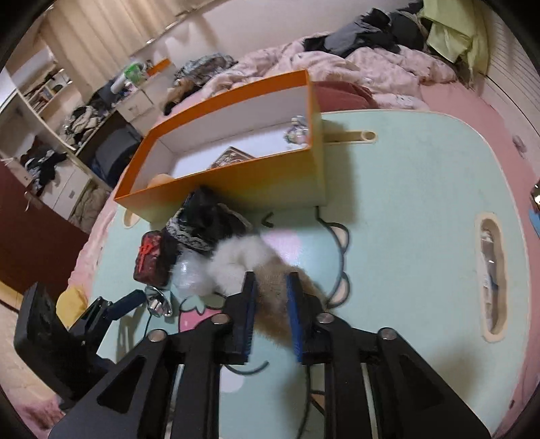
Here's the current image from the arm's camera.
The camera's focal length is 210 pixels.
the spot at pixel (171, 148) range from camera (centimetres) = 29.1
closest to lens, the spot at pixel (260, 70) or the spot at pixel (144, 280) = spot at pixel (144, 280)
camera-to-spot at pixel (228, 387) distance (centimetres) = 12.3
